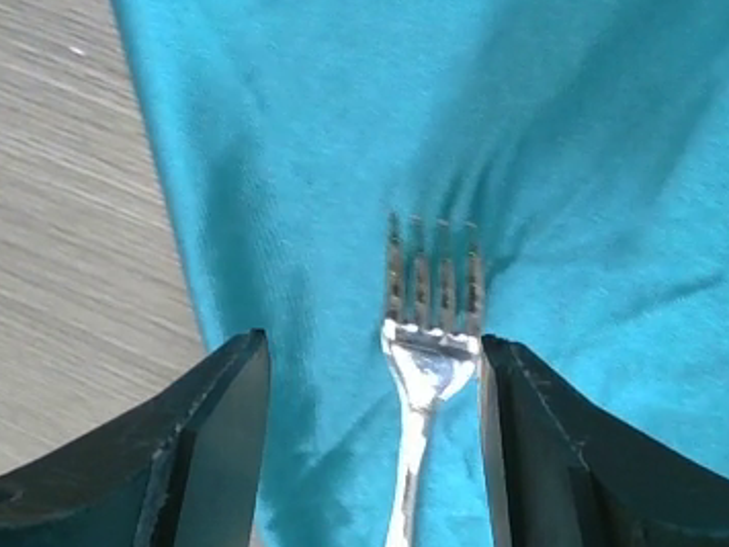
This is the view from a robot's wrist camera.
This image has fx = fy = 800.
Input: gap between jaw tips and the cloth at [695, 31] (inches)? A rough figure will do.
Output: 4 inches
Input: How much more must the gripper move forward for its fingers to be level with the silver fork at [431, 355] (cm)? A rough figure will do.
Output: 4 centimetres
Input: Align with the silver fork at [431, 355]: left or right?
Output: Right
